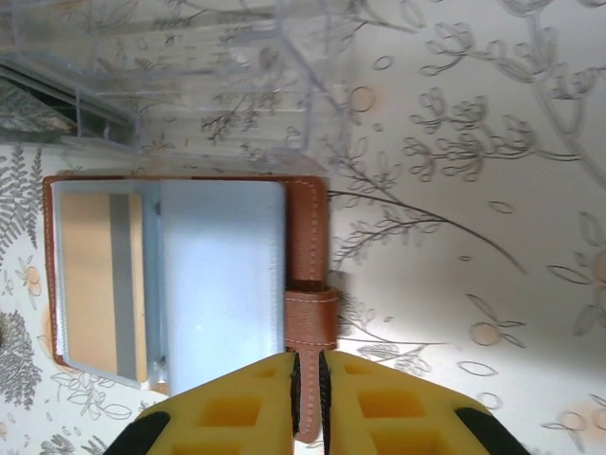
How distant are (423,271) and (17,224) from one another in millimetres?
229

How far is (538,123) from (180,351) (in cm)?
15.6

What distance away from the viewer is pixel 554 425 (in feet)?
0.38

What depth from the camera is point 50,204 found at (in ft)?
0.61

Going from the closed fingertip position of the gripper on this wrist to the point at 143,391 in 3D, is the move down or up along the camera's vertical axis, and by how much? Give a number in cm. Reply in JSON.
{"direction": "down", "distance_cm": 4.8}

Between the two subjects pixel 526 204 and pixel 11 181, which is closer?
pixel 526 204

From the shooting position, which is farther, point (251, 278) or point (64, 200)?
point (64, 200)

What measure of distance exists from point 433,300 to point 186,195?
0.10 m

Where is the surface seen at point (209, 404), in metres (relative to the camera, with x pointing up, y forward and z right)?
(-0.032, 0.067, -0.018)

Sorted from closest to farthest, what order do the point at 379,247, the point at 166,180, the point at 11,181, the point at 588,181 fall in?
the point at 588,181
the point at 379,247
the point at 166,180
the point at 11,181

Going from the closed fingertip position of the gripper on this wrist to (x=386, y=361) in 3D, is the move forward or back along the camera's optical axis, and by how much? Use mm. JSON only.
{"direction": "forward", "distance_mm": 41}

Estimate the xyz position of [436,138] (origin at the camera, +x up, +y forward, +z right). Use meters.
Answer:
(0.029, 0.121, 0.043)

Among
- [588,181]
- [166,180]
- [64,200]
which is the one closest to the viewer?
[588,181]

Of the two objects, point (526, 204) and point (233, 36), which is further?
point (233, 36)

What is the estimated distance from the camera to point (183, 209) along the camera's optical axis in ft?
0.49

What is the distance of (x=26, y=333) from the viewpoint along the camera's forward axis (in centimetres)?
22.1

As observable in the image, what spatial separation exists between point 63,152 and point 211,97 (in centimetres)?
9.8

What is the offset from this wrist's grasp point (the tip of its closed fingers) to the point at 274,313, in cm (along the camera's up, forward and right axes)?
(0.5, 4.1, -1.3)

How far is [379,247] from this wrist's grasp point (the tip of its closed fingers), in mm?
54

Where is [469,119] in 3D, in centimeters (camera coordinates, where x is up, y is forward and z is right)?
(3.4, 11.7, 5.2)

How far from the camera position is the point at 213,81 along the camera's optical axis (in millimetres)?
153

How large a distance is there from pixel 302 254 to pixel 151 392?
0.11 meters

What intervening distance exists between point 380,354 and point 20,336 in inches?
8.74

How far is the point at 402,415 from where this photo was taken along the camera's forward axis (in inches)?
2.83

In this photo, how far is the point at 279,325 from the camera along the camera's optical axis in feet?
0.44

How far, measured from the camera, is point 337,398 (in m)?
0.07

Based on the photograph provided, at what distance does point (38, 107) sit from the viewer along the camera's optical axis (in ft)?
0.47
